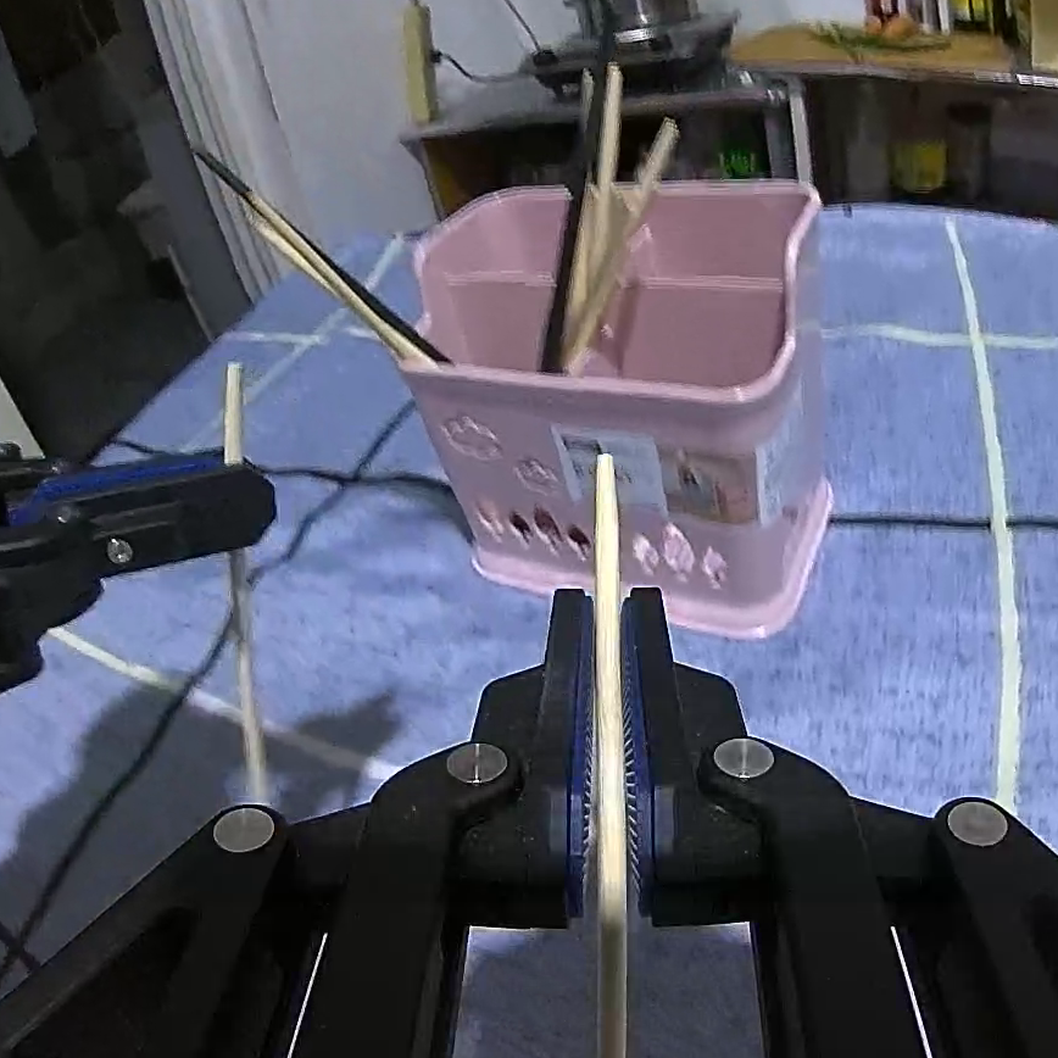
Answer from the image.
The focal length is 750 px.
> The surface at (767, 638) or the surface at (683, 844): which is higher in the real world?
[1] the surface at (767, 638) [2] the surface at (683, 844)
2
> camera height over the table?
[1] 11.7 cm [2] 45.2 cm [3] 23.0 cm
3
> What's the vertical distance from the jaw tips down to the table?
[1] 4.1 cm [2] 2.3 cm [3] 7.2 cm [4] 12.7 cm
4
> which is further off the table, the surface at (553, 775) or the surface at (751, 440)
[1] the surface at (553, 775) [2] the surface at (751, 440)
1
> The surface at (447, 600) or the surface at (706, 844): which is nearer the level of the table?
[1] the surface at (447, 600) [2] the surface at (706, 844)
1
